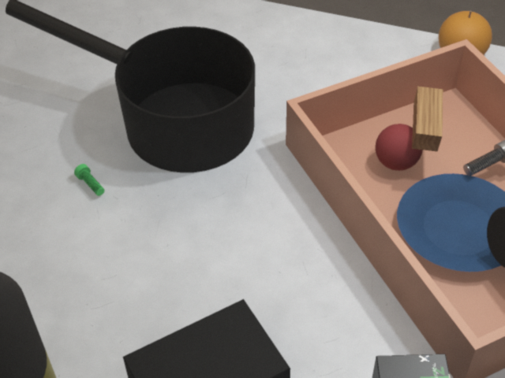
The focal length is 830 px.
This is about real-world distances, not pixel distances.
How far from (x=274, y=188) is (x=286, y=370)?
10.80 inches

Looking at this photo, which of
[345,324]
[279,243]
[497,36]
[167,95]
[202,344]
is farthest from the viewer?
[497,36]

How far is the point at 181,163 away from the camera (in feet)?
3.318

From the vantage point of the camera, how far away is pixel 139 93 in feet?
3.583

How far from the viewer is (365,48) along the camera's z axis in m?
1.179

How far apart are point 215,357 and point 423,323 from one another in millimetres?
219

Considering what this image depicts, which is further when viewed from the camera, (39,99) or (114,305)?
(39,99)

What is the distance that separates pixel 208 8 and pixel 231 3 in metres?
0.036

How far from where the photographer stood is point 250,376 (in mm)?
789

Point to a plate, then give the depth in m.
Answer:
[450, 220], 0.959 m

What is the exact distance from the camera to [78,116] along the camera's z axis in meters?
1.095

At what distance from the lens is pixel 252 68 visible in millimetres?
1021

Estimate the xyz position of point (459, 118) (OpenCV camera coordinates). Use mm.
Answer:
(267, -91, 1077)

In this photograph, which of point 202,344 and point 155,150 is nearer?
point 202,344

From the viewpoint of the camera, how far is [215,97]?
1.109 metres

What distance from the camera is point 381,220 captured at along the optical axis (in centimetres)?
87.3

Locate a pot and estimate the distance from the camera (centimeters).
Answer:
[174, 89], 112.1 centimeters

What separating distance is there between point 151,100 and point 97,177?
146mm

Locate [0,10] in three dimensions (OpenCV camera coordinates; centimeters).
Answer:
(-37.8, -26.8, 125.0)
